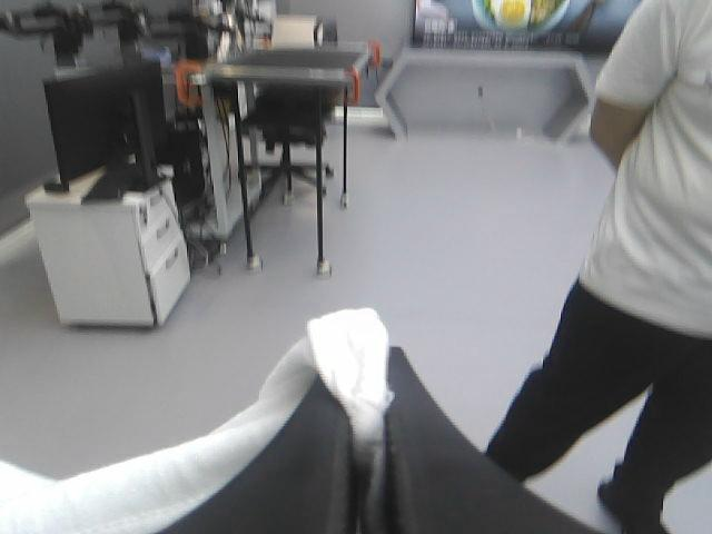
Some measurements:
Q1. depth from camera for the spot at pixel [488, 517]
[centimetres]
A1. 6.1cm.

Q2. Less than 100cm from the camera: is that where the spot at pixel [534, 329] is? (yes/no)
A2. No.

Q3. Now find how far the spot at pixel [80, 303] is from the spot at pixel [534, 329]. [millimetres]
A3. 1743mm.

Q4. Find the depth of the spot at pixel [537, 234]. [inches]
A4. 116.6in.

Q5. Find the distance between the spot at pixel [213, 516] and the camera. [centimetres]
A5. 6.2cm.

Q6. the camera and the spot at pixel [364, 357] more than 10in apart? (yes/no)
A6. No.

